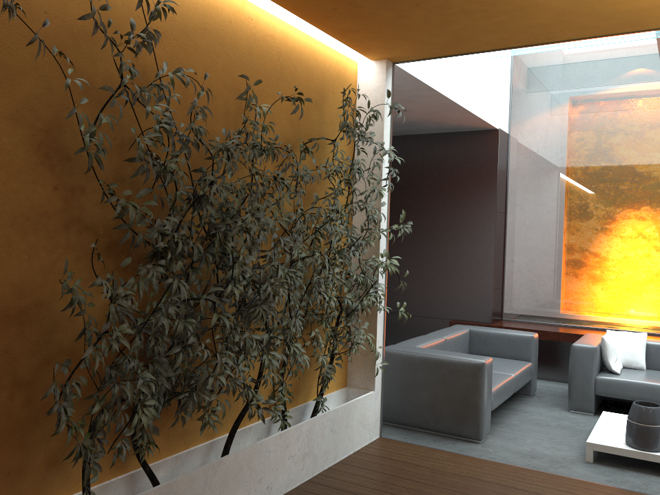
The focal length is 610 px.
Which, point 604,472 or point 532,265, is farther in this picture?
point 532,265

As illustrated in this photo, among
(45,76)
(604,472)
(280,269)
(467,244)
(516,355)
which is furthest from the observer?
(467,244)

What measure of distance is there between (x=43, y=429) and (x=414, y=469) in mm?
2542

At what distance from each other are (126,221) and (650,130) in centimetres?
638

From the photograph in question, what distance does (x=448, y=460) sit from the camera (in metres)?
4.41

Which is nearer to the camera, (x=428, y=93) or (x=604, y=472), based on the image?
(x=604, y=472)

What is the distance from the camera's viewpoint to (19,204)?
8.10ft

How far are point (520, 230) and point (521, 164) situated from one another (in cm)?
85

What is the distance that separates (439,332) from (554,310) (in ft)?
7.12

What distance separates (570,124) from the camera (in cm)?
753

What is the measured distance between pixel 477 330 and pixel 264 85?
3933 mm

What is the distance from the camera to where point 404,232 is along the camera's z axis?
4.67m

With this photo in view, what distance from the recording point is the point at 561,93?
758 centimetres

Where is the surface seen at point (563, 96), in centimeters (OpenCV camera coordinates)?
(289, -187, 756)

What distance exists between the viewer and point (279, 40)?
13.0ft

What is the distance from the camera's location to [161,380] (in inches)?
115

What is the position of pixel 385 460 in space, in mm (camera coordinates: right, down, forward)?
(397, 1526, 4377)

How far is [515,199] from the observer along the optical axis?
7.86 m

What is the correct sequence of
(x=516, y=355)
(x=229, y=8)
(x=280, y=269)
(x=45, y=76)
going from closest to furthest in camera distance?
(x=45, y=76)
(x=280, y=269)
(x=229, y=8)
(x=516, y=355)

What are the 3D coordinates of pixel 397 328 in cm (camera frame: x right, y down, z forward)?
(90, 108, 819)

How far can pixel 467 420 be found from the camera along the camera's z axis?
16.0 feet

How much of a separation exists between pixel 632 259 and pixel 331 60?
4674 mm
